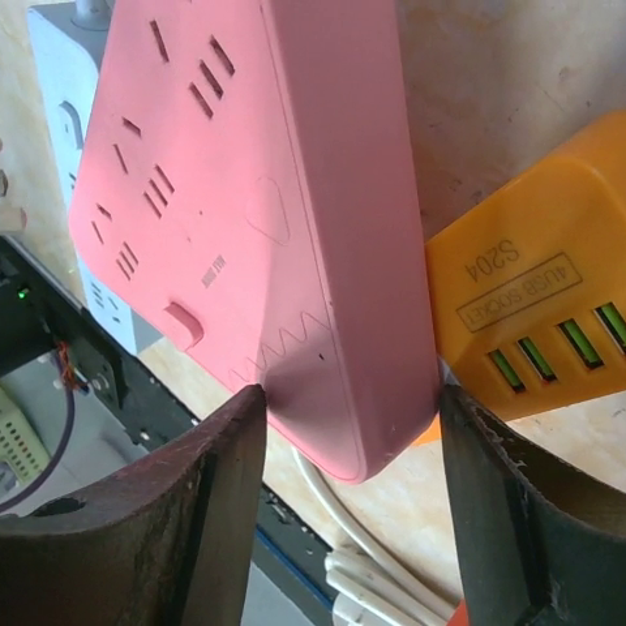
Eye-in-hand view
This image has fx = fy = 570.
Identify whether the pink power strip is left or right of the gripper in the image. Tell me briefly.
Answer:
Left, I think.
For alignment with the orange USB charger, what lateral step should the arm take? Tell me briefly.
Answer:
Maybe 2 inches to the right.
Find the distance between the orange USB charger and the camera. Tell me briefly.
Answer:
Roughly 4 inches.
